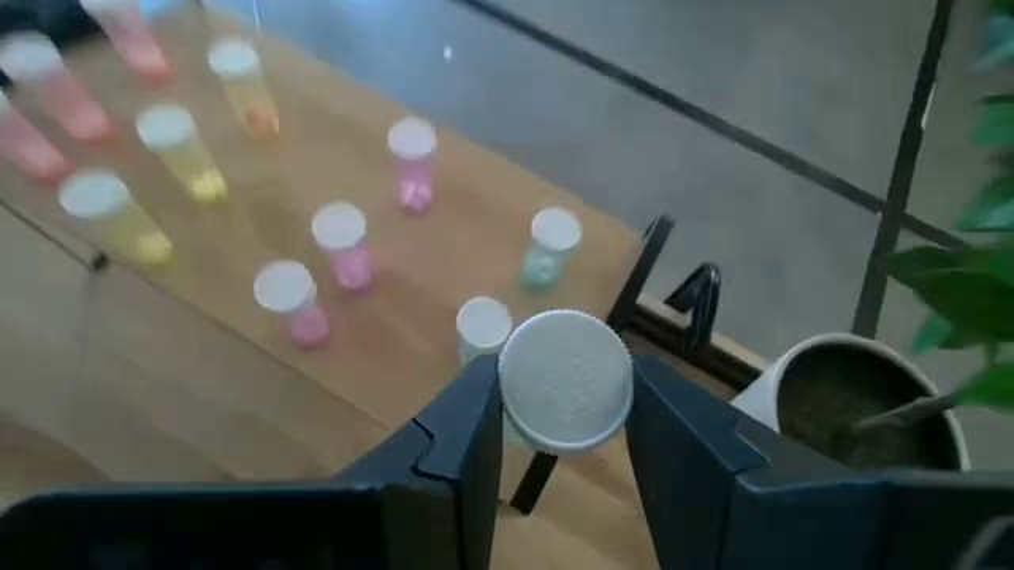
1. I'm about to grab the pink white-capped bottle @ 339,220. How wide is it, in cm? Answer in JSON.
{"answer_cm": 2.1}
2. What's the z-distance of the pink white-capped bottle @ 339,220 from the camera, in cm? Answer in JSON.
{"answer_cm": 26.1}
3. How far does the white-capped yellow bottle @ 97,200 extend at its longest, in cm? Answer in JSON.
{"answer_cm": 6.6}
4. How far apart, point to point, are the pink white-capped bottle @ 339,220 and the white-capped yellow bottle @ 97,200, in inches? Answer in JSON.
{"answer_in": 4.5}
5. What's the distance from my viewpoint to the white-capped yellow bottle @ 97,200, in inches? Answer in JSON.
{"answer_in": 9.7}
